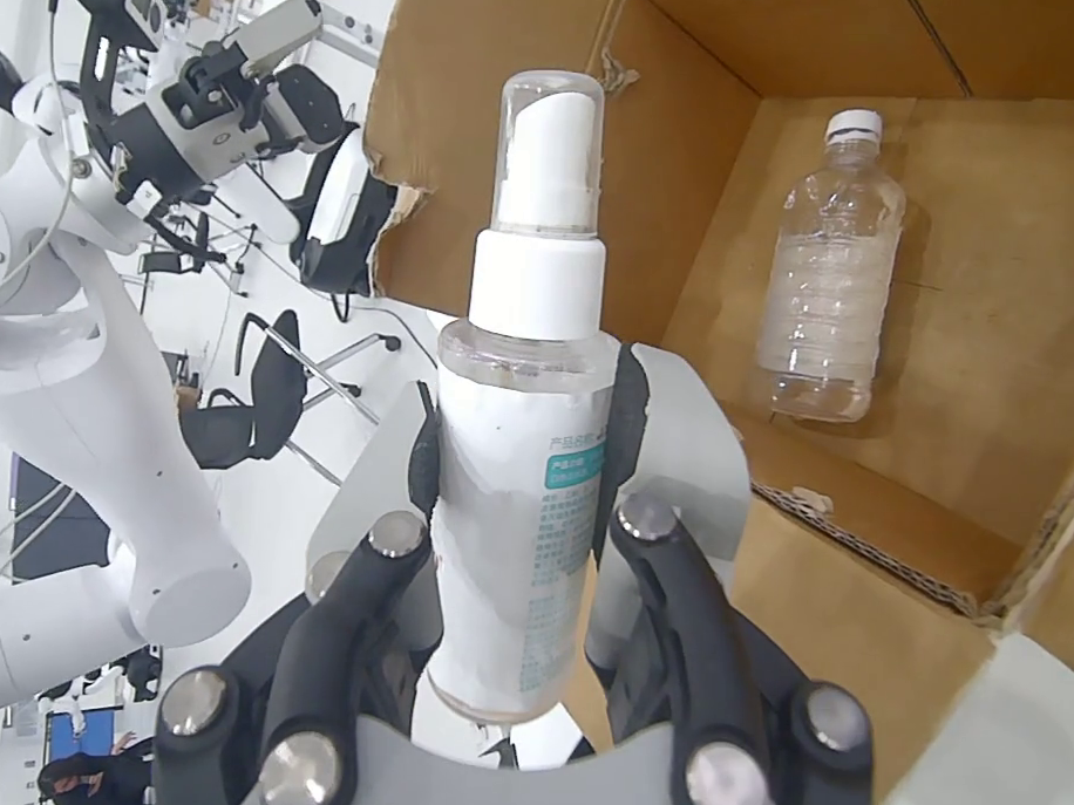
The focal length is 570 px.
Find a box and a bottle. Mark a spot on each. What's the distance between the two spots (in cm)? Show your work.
Box: at (1061, 4), depth ≈ 21.6 cm
Bottle: at (843, 218), depth ≈ 31.7 cm
Difference in the image plane ≈ 8.2 cm
Depth difference = 31.7 − 21.6 = 10.1 cm
Straight-line distance = √(difference in the image plane² + depth difference²) = √(8.2² + 10.1²) = 13.0 cm
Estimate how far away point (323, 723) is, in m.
0.061
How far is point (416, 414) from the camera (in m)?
0.121
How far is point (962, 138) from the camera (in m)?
0.306
